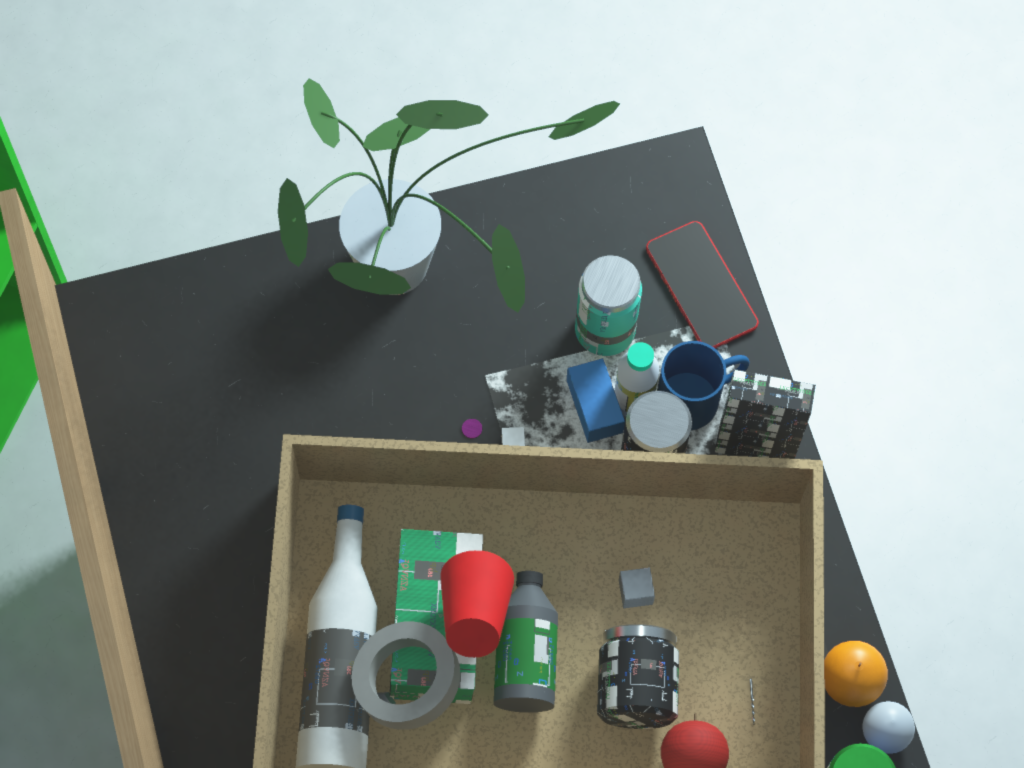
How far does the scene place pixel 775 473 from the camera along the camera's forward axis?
2.522 metres

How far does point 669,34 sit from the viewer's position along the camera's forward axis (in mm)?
3832

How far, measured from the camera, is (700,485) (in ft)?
8.431

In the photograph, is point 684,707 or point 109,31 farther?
point 109,31

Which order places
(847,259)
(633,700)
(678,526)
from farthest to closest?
(847,259) → (678,526) → (633,700)

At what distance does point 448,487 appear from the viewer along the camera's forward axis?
2613mm

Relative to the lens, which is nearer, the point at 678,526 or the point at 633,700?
the point at 633,700

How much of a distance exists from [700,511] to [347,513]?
407 mm

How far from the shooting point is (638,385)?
8.400 ft

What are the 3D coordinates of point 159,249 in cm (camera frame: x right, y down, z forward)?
(-57.2, -21.8, 366.8)

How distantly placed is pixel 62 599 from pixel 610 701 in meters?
1.277

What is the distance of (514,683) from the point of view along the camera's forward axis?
8.069 feet

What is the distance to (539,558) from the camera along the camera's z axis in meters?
2.582

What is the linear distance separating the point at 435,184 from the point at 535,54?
0.297 m

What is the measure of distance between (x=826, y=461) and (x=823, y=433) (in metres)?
0.047

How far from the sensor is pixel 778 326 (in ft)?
11.910

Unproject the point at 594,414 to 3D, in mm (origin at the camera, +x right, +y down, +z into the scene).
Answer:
(95, 35, 2609)
